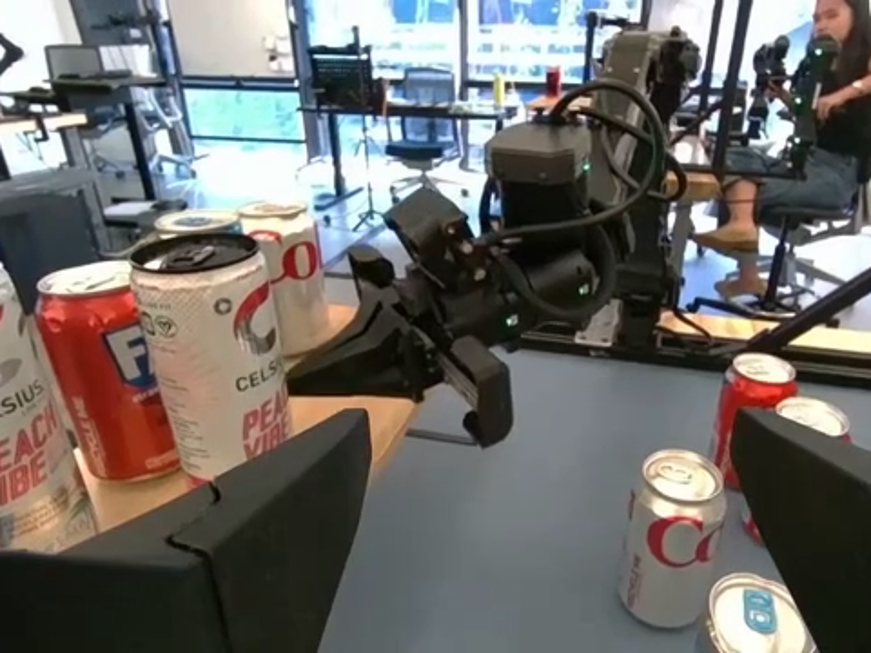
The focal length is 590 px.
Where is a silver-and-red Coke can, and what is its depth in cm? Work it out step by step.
Pixel: (679, 497)
Edge pixels: (629, 533), (717, 544)
Size in the image = sqrt((717 - 629)^2 + (544 - 533)^2) = 89 px
Physical size ≈ 6.0 cm
Distance from the camera = focal length * physical size / size in the image = 590 * 6.0 / 89 = 39.8 cm
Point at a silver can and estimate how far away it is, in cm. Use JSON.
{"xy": [752, 624], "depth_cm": 29.5}
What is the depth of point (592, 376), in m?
0.777
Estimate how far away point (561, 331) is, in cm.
87.2
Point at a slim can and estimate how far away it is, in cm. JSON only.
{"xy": [198, 280], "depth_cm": 27.1}
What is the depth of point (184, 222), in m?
0.384
